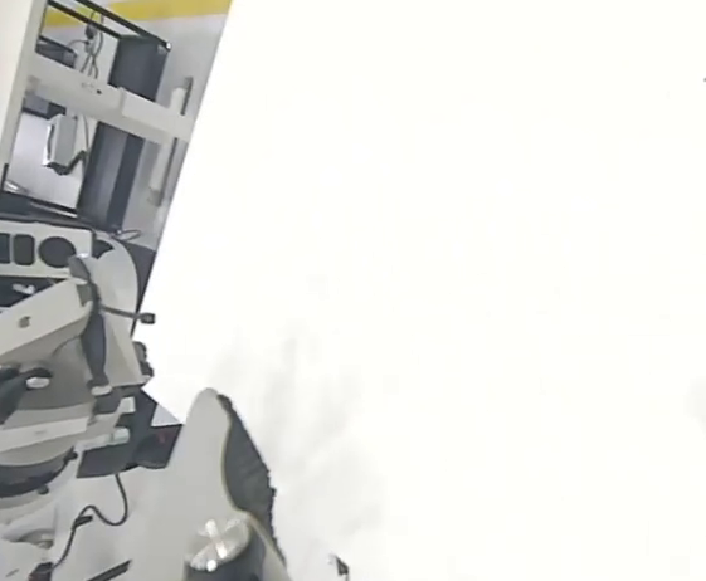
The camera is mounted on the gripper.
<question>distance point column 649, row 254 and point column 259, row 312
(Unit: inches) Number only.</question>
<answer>14.9</answer>
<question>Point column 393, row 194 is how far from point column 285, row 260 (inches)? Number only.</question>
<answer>5.5</answer>
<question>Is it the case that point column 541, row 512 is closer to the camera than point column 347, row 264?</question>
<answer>yes</answer>
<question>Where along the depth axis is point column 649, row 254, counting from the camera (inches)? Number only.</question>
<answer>10.8</answer>
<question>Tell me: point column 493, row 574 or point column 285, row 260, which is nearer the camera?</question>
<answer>point column 493, row 574</answer>
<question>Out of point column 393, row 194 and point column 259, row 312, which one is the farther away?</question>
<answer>point column 259, row 312</answer>
